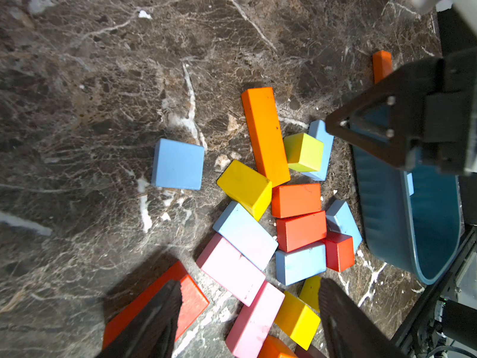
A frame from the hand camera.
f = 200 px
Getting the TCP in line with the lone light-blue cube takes 46 millimetres to the left and 33 millimetres up.
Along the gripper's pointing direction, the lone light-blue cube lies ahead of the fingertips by 60 millimetres.
